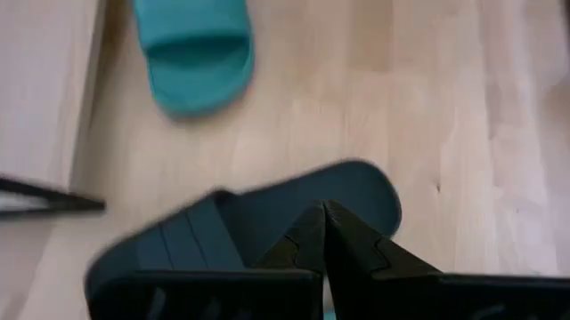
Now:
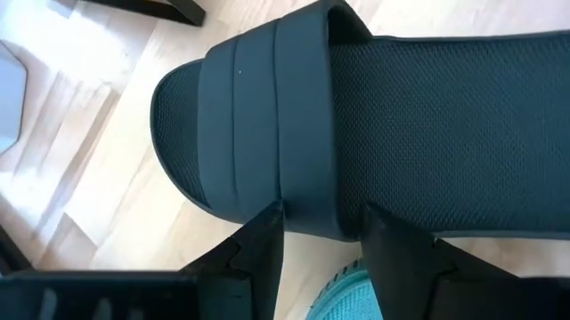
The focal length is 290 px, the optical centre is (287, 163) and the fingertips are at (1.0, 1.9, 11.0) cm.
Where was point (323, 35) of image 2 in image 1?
[215, 207]
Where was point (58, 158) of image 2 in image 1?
out of view
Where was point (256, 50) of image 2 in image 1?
[178, 228]
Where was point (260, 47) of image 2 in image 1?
[180, 226]
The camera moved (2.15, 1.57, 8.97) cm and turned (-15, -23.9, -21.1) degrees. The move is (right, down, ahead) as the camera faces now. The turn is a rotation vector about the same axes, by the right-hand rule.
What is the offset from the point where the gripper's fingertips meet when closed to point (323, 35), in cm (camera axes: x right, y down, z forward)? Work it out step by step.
Match in image 1: (215, 207)
Lens distortion: small
Corrected for the turn = (215, 207) rotated by (15, 23.9, 21.1) degrees = (339, 125)
Parallax in y = 125 - 35 = 90 px
Pixels from centre = 125 - 163 = -38 px
Depth = (focal length · move down - pixels from centre · move ahead) / parallax = (290 · 1.57 - (-38) · 8.97) / 90 = (455.3 - (-340.86)) / 90 = 796.16 / 90 = 8.8 cm
Right of the camera = (x - centre x) · depth / focal length = (323 - 287) · 8.8 / 290 = 1.1 cm
Down from the camera = (y - centre y) · depth / focal length = (35 - 163) · 8.8 / 290 = -3.9 cm
From the fingertips = (right, down, depth) - fingertips = (1.1, -3.9, 8.8) - (1.0, 1.9, 11.0) = (0.1, -5.8, -2.2) cm
Between the fingers? no
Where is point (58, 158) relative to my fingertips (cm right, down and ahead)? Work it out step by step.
Match in image 1: out of view, so can't triangulate
Depth ≈ 22.7 cm
Right of the camera ≈ -18.2 cm
Down from the camera ≈ -0.4 cm
From the fingertips = (right, down, depth) - fingertips = (-18.2, -0.4, 22.7) - (1.0, 1.9, 11.0) = (-19.2, -2.3, 11.7) cm
Between the fingers? no
